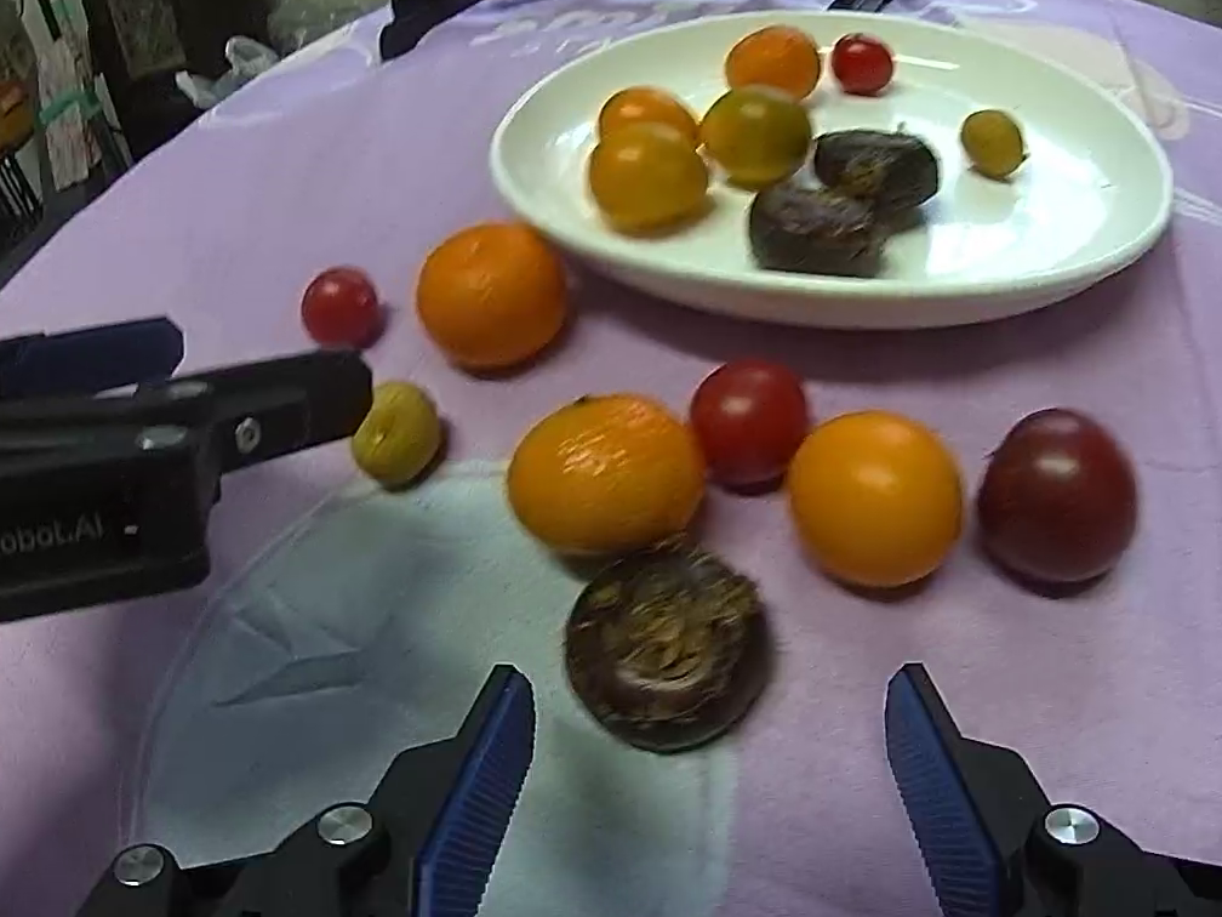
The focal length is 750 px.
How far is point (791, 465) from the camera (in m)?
0.177
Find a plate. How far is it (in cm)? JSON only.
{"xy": [1088, 203], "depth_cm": 24.2}
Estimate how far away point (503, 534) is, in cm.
18.2
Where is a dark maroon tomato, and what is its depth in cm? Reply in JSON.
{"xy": [1061, 488], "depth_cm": 14.1}
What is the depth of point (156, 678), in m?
0.160
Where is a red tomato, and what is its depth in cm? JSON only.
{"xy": [752, 411], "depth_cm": 17.2}
